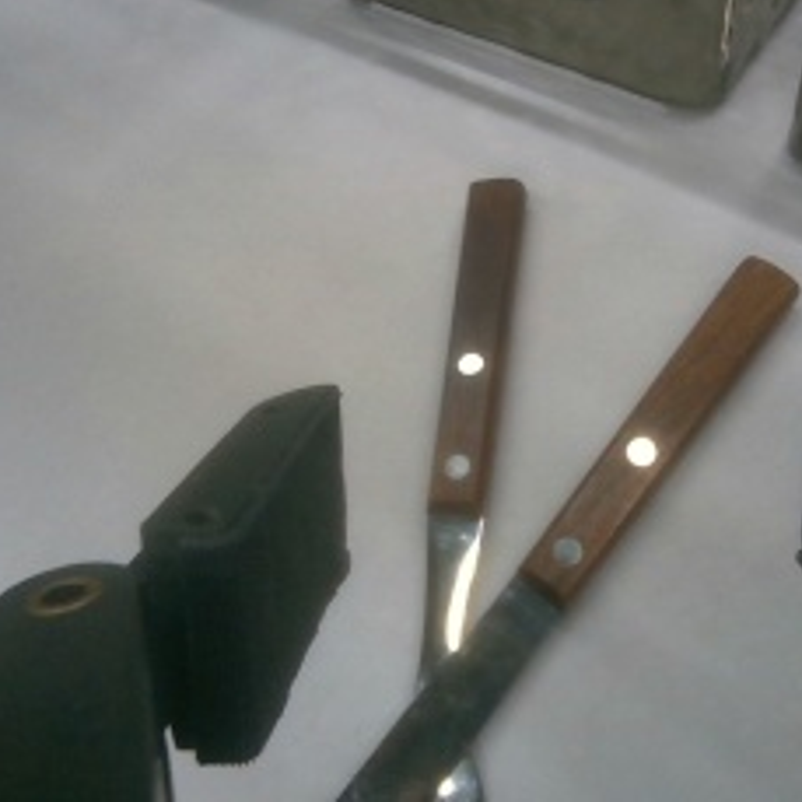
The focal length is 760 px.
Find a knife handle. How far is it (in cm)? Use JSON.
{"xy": [740, 316], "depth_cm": 18.2}
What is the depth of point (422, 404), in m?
0.193
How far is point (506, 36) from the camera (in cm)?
24.8
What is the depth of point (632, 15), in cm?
21.0
